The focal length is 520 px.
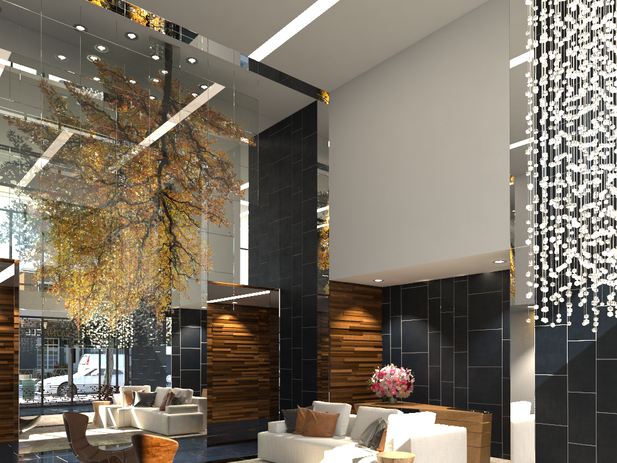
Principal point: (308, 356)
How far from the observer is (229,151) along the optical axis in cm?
795

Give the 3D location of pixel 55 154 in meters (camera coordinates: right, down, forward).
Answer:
(-3.10, -2.46, 6.35)

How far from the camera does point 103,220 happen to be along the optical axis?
265 inches

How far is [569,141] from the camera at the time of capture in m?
4.53

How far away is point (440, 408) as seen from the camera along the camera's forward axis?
25.5ft

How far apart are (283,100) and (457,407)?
19.5 ft

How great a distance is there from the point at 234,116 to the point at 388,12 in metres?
2.65

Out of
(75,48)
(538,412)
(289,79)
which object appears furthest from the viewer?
(289,79)

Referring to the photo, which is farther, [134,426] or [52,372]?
[134,426]

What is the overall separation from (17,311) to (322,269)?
15.1 feet

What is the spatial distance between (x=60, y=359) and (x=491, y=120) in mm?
6482

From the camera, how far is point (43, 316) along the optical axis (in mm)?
7097

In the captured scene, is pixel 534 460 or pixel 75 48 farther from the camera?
pixel 75 48

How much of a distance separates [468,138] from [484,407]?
12.6 feet

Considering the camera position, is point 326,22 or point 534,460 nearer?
point 534,460

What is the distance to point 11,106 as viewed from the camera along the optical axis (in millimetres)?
6045

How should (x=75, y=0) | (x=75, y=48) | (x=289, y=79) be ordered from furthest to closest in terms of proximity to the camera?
(x=289, y=79) > (x=75, y=48) > (x=75, y=0)

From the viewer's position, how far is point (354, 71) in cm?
805

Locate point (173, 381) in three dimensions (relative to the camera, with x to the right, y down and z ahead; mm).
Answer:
(-2160, 399, 8332)

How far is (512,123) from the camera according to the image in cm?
621

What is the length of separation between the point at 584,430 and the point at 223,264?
5299 mm

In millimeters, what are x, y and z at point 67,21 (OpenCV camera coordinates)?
(-3185, -4419, 6858)

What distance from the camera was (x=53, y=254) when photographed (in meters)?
6.33
